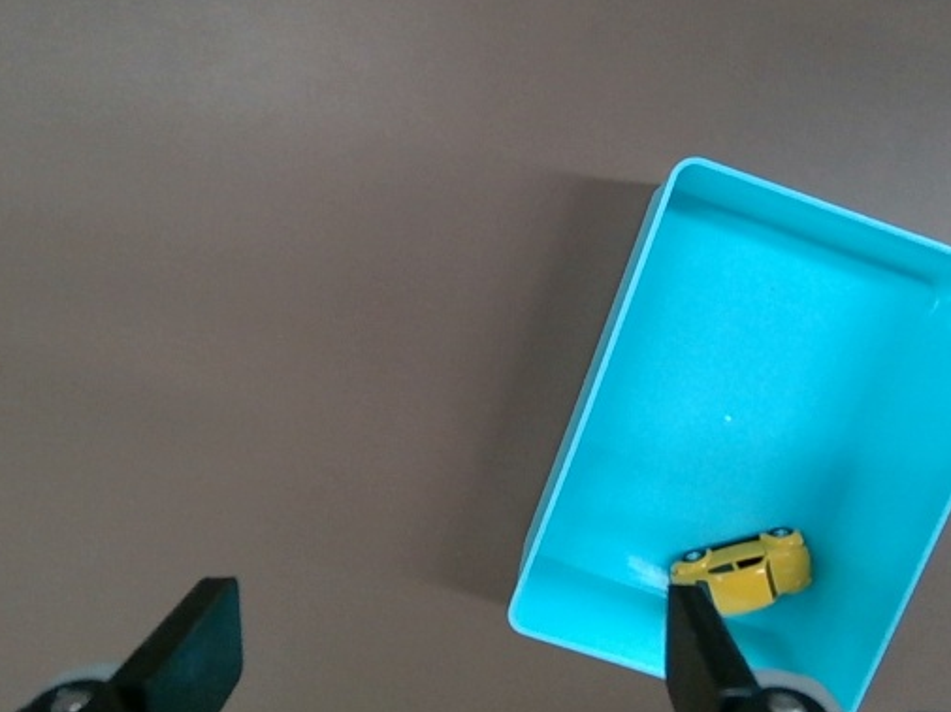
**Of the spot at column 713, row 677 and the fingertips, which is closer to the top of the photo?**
the fingertips

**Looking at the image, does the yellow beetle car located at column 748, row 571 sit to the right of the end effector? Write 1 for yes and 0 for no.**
1

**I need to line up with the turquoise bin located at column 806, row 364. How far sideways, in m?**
0.235 to the right

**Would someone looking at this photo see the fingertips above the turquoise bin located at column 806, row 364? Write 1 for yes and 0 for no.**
0

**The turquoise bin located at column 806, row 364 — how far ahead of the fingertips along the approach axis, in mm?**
371

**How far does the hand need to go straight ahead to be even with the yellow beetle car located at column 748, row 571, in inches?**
13.5

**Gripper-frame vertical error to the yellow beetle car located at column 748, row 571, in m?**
0.152 down

